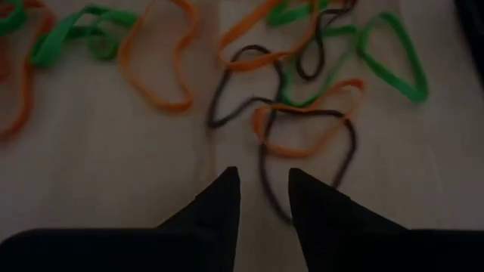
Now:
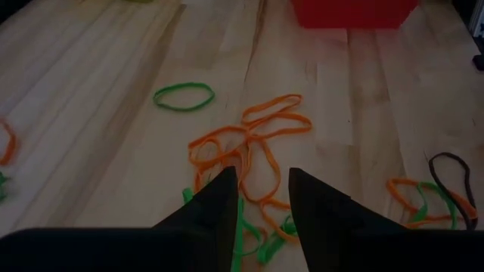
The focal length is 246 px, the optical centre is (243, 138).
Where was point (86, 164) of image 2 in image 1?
out of view
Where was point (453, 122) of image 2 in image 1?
out of view
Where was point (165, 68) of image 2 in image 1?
out of view
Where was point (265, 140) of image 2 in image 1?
out of view
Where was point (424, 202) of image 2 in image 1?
out of view
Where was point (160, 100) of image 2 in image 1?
out of view
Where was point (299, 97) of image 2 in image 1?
out of view
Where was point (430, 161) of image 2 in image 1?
out of view
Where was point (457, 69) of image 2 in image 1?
out of view
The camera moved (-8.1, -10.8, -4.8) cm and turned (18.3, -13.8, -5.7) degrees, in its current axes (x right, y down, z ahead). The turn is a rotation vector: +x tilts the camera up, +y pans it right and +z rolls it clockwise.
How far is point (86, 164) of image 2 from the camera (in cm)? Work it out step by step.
Same point in image 1: out of view, so can't triangulate
Depth ≈ 24.5 cm
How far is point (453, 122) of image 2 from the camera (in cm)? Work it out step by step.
Same point in image 1: out of view, so can't triangulate
Depth ≈ 28.5 cm
